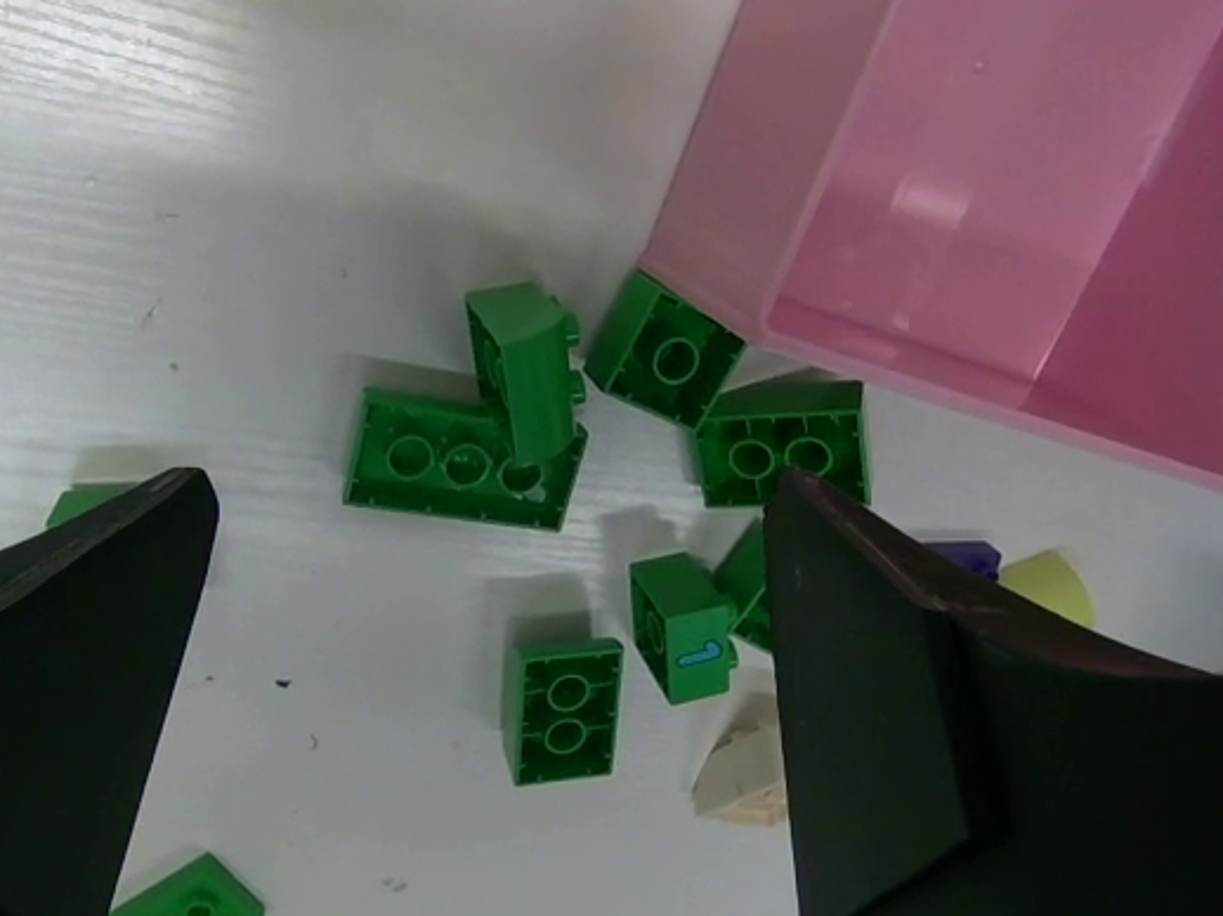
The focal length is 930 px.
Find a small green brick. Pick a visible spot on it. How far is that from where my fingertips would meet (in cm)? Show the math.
Where the fingertips would meet: at (455, 497), depth ~ 14.9 cm
Small green brick: at (685, 619), depth ~ 26.6 cm
Forward = object depth - fingertip depth = 26.6 - 14.9 = 11.7 cm
Right of the fingertips ~ 6.1 cm
Down from the fingertips ~ 4.8 cm
Straight-line distance = sqrt(forward**2 + right**2 + down**2) = sqrt(11.7**2 + 6.1**2 + 4.8**2) = 14.0 cm
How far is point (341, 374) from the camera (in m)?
0.250
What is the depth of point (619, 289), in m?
0.258
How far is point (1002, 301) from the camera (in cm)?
28.3
